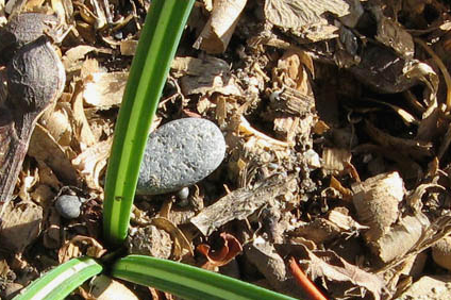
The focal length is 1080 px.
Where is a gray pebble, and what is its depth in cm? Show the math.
Location: (180, 156)
Endpoints: (136, 187), (219, 129)
Size in pixels = √((219 - 136)² + (187 - 129)²) = 101 px
Actual size ≈ 1.0 cm
Depth = focal length · actual size / size in pixels = 1080 · 1.0 / 101 = 10.7 cm
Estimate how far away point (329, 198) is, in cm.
11.6
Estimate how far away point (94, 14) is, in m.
0.118
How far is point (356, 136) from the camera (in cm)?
12.2
